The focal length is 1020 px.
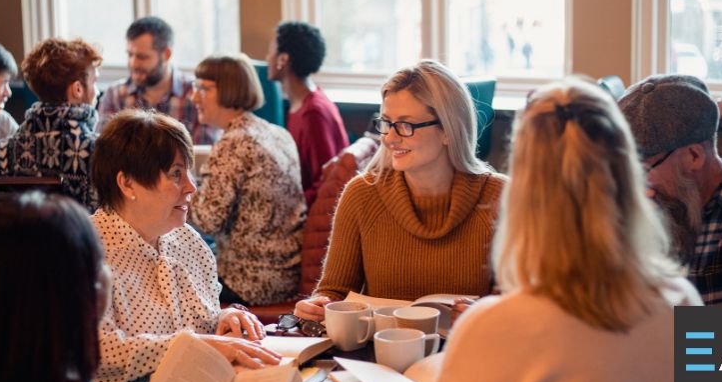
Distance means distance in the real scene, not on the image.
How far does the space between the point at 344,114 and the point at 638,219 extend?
4.04 metres

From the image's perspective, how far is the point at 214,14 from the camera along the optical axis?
594 centimetres

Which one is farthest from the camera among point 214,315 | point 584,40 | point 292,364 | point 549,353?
point 584,40

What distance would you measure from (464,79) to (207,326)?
95.2 inches

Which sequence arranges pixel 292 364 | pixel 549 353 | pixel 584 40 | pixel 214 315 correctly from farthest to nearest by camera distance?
pixel 584 40 > pixel 214 315 > pixel 292 364 > pixel 549 353

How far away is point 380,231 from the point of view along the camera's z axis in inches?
100

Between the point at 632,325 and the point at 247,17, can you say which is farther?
the point at 247,17

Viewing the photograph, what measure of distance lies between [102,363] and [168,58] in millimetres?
3369

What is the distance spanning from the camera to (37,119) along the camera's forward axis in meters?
3.41

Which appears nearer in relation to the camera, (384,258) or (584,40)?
(384,258)

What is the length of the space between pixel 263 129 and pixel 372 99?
1.76 metres

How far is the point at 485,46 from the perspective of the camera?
17.5 ft

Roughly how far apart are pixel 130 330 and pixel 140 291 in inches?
3.9

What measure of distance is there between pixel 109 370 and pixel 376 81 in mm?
3810

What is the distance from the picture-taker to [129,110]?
225 centimetres

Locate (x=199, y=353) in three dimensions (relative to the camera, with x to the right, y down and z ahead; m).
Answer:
(-0.29, 0.29, 1.82)

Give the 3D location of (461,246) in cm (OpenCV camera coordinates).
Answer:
(24, 13, 248)

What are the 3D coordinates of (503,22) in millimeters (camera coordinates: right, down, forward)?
(736, -867, 5265)

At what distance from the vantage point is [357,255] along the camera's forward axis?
2577 mm

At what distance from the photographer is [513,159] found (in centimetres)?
136

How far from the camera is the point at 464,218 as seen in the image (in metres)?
2.50

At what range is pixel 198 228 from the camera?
3.68m

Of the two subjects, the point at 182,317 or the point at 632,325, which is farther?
the point at 182,317
